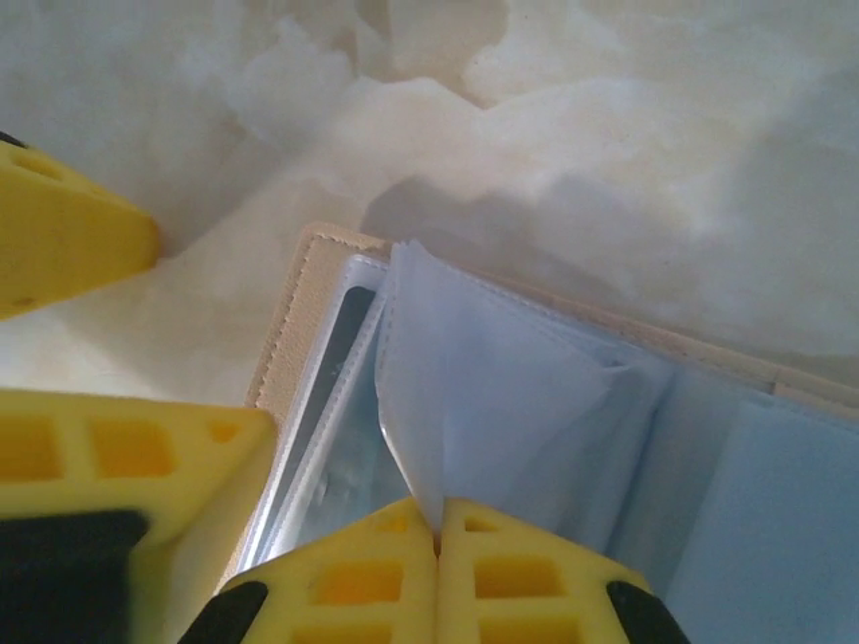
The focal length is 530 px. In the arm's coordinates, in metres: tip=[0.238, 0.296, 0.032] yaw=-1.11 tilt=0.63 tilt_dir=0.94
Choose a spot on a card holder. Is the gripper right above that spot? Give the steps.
Card holder: pixel (509, 389)
Going straight down, the gripper lands at: (457, 506)
Error right in the picture ≈ 0.011 m
Error up in the picture ≈ 0.024 m
Picture right, in the arm's axes = (cos(yaw), sin(yaw)) = (cos(-1.11), sin(-1.11)) = (0.445, -0.896)
Picture up, in the arm's axes = (-sin(yaw), cos(yaw)) = (0.896, 0.445)
Move = error right × picture right + error up × picture up = 0.011 × (0.445, -0.896) + 0.024 × (0.896, 0.445) = (0.026, 0.001) m
Target = tip + move = (0.238, 0.296) + (0.026, 0.001) = (0.264, 0.297) m
Distance to move = √(0.026² + 0.001²) = 0.026 m
Lined up (within 0.02 m)? 0.026 ≥ 0.02, so no
